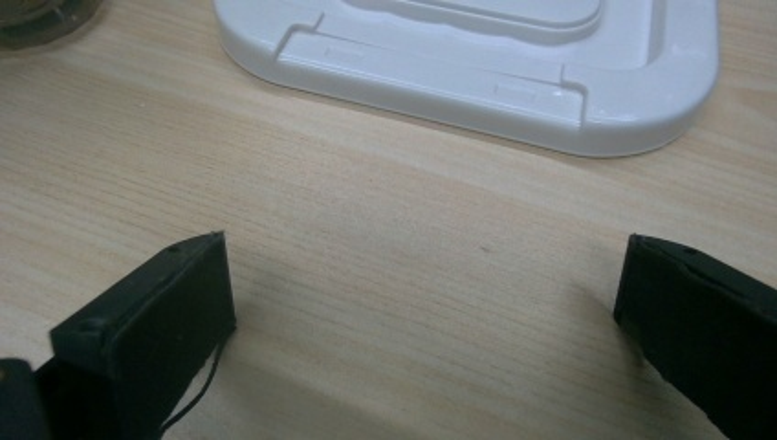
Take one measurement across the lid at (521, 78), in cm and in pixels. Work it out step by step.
Real span ~ 13.9 cm
Endpoints: (261, 78), (715, 78)
Span in pixels = 715 - 261 = 454 px
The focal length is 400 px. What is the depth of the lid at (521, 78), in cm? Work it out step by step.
Depth = focal length * real span / span in pixels = 400 * 13.9 / 454 = 12.2 cm
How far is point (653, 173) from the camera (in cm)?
11.5
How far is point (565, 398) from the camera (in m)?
0.09
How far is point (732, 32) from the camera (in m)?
0.14
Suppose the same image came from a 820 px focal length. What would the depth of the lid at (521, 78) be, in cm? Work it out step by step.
Depth = focal length * real span / span in pixels = 820 * 13.9 / 454 = 25.1 cm
